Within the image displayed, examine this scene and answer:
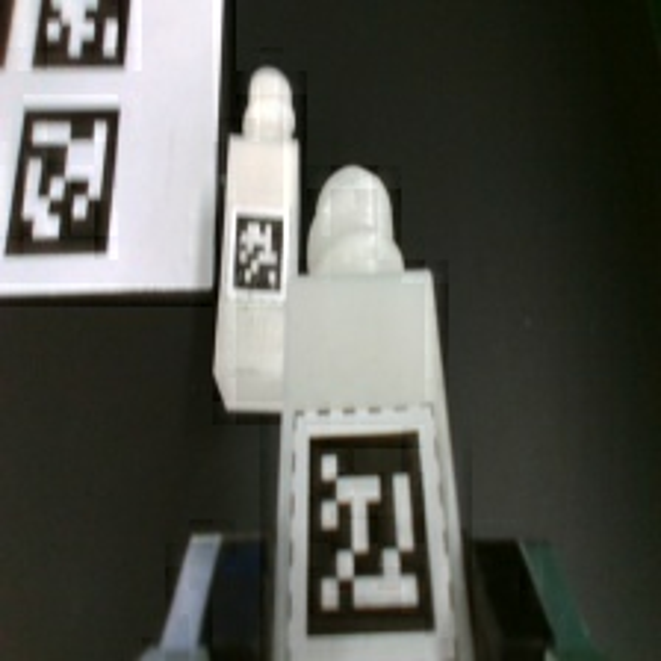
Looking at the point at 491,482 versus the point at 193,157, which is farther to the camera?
the point at 193,157

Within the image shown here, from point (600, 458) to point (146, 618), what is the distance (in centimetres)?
20.2

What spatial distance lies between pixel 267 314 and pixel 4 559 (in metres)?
0.123

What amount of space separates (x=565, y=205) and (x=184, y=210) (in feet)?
0.632

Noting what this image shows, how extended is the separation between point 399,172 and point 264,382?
9.9 cm

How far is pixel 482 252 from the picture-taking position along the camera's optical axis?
0.233 m

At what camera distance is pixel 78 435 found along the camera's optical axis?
204 mm

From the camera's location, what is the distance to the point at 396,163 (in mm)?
241

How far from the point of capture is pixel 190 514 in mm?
199

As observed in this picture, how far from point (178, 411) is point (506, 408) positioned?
0.150 meters

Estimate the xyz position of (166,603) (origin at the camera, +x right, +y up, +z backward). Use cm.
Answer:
(-6.9, -6.4, -19.2)

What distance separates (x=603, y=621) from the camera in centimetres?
20.0

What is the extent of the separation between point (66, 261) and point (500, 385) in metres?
0.206

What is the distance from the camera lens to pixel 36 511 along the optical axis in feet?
0.646

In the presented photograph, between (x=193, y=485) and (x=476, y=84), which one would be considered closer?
(x=193, y=485)

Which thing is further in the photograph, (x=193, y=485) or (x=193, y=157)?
(x=193, y=157)

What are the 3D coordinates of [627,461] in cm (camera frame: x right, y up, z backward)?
(13.4, -3.5, -21.4)

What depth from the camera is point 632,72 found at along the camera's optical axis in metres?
0.261

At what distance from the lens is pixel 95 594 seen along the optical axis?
0.191 meters

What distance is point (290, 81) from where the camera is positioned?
0.248 meters

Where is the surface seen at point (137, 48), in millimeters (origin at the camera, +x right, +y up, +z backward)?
(-105, 82, -247)
